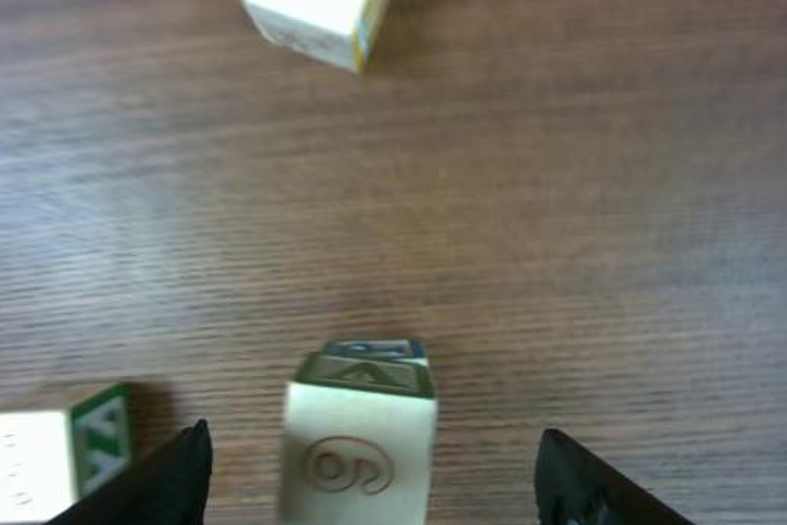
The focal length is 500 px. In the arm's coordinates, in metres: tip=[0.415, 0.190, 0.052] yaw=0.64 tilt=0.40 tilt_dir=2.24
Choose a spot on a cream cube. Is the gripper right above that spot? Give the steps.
Cream cube: pixel (362, 407)
Spot straight below the gripper: (371, 453)
Error right in the picture ≈ -0.001 m
Error up in the picture ≈ 0.008 m
Picture right, in the arm's axes = (cos(yaw), sin(yaw)) = (cos(0.64), sin(0.64)) = (0.802, 0.597)
Picture up, in the arm's axes = (-sin(yaw), cos(yaw)) = (-0.597, 0.802)
Move = error right * picture right + error up * picture up = -0.001 * (0.802, 0.597) + 0.008 * (-0.597, 0.802) = (-0.006, 0.006) m
Goal = tip + move = (0.415, 0.190) + (-0.006, 0.006) = (0.409, 0.196) m
Length of the move = sqrt((-0.006)^2 + 0.006^2) = 0.008 m
Lined up (within 0.02 m)? 0.008 < 0.02, so yes
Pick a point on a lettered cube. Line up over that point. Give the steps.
Lettered cube: pixel (42, 449)
Spot straight below the gripper: (371, 453)
Error right in the picture ≈ -0.087 m
Error up in the picture ≈ -0.014 m
Picture right, in the arm's axes = (cos(yaw), sin(yaw)) = (cos(0.64), sin(0.64)) = (0.802, 0.597)
Picture up, in the arm's axes = (-sin(yaw), cos(yaw)) = (-0.597, 0.802)
Move = error right * picture right + error up * picture up = -0.087 * (0.802, 0.597) + (-0.014) * (-0.597, 0.802) = (-0.061, -0.063) m
Goal = tip + move = (0.415, 0.190) + (-0.061, -0.063) = (0.354, 0.127) m
Length of the move = sqrt((-0.061)^2 + (-0.063)^2) = 0.088 m
Already lined up (within 0.02 m)? 0.088 >= 0.02, so no
